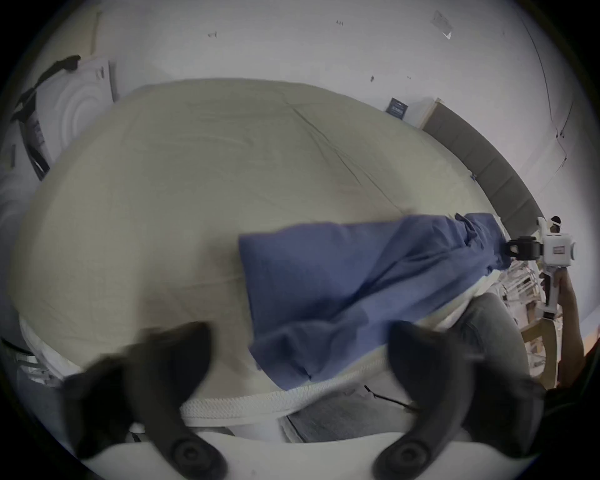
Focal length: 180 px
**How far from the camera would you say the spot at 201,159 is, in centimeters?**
Around 24.6 centimeters.

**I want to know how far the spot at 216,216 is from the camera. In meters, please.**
Around 0.202 meters.

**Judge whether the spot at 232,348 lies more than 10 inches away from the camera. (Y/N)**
N.

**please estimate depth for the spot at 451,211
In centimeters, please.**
Around 38.1 centimeters.

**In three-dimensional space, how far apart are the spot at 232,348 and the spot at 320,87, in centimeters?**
Around 122.1 centimeters.

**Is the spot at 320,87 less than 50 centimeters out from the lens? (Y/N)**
N.

